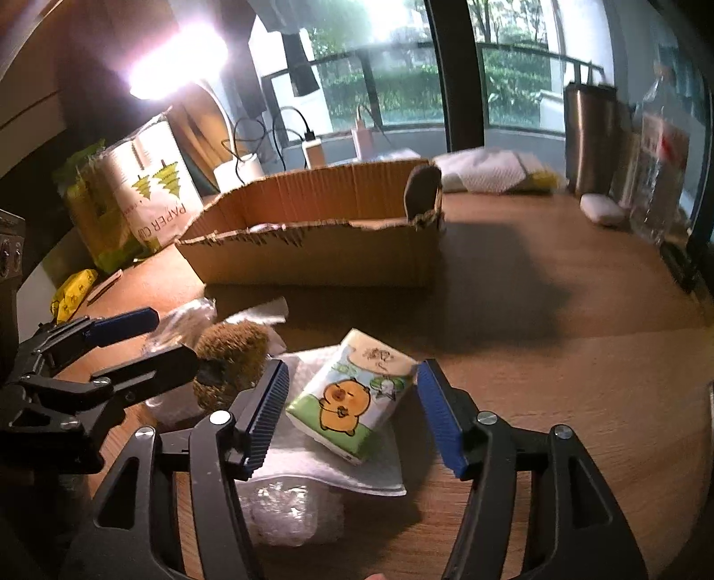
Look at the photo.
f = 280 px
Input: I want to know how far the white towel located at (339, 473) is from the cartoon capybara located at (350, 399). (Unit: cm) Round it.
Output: 4 centimeters
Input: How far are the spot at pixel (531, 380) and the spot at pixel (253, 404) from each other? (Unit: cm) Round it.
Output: 16 centimeters
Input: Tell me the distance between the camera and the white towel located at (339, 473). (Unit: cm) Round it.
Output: 11 centimeters
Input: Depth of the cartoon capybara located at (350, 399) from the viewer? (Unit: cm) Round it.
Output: 13 centimeters
